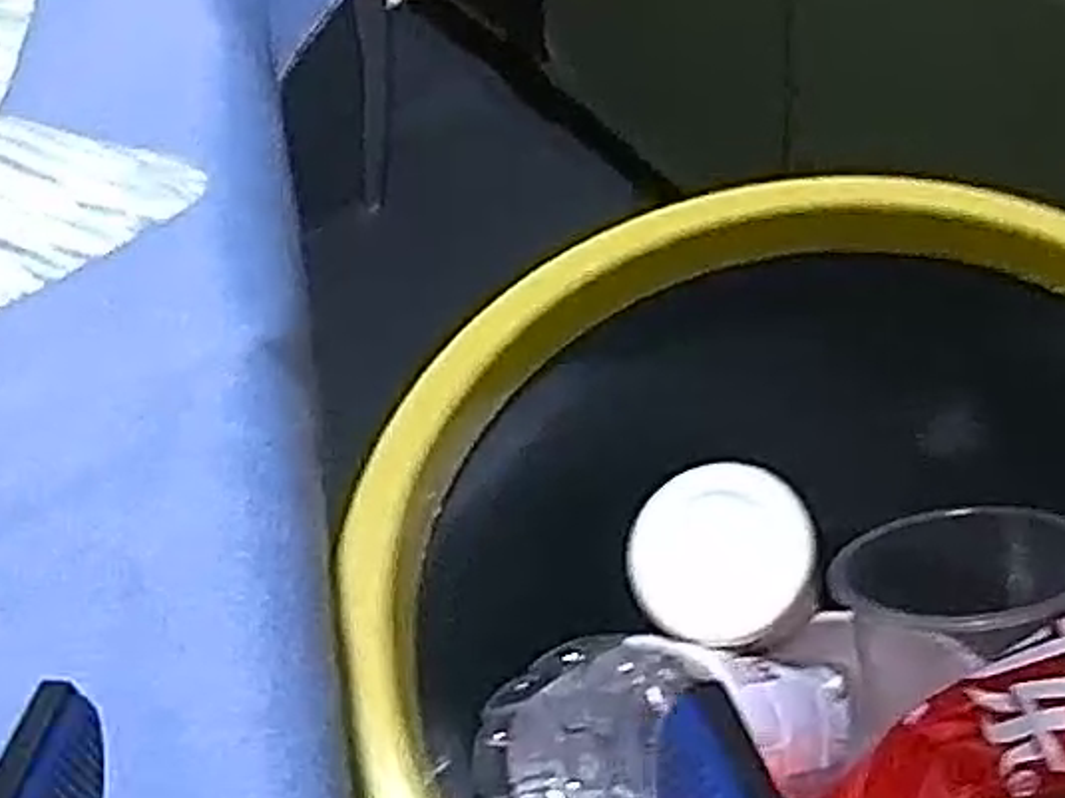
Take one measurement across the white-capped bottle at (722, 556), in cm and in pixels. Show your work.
True size ≈ 4.9 cm
Endpoints: (626, 556), (817, 556)
Apparent size = 817 − 626 = 191 px
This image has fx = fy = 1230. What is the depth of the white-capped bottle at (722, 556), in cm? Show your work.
Distance = focal length × true size / apparent size = 1230 × 4.9 / 191 = 31.6 cm
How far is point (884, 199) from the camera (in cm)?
28.6
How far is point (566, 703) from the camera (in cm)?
27.0
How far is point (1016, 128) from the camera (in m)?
0.691
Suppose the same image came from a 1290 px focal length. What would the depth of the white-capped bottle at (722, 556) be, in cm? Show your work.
Distance = focal length × true size / apparent size = 1290 × 4.9 / 191 = 33.1 cm
